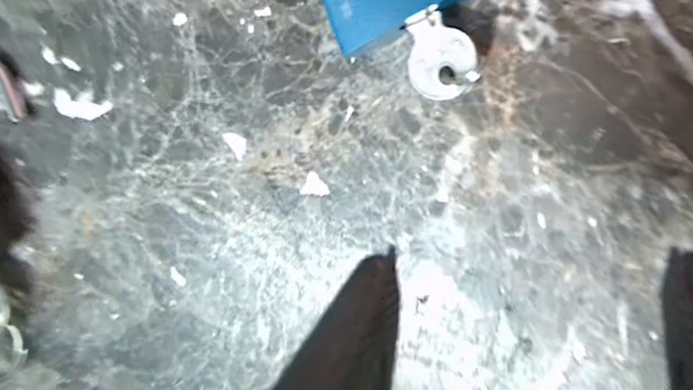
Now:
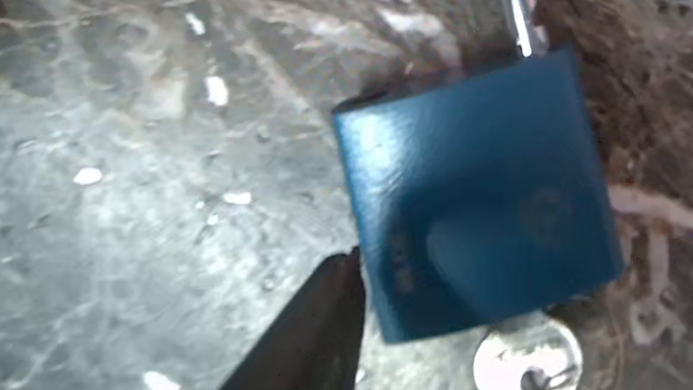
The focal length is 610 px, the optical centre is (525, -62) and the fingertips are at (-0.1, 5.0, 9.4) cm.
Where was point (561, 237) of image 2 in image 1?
out of view
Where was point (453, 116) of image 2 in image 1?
out of view
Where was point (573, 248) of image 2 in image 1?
out of view
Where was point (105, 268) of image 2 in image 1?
[195, 73]
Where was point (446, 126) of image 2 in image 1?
out of view
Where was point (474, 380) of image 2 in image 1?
[416, 91]
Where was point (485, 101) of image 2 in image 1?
out of view
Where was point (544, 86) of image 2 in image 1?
out of view
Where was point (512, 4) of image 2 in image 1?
out of view
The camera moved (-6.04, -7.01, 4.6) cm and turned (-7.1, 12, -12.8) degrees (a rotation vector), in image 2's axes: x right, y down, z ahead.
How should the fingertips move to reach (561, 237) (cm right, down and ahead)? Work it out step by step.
Match in image 1: out of view, so can't triangulate
Depth by eye ≈ 10.4 cm
Right of the camera ≈ 0.6 cm
Down from the camera ≈ 4.8 cm
Offset = (right, down, depth) - fingertips = (0.6, 4.8, 10.4) - (-0.1, 5.0, 9.4) = (0.7, -0.2, 1.0) cm
Between the fingers? maybe
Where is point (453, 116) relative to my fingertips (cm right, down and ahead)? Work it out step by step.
Match in image 1: out of view, so can't triangulate
Depth by eye ≈ 10.4 cm
Right of the camera ≈ -1.2 cm
Down from the camera ≈ 2.8 cm
Offset = (right, down, depth) - fingertips = (-1.2, 2.8, 10.4) - (-0.1, 5.0, 9.4) = (-1.1, -2.2, 1.0) cm
Between the fingers? no
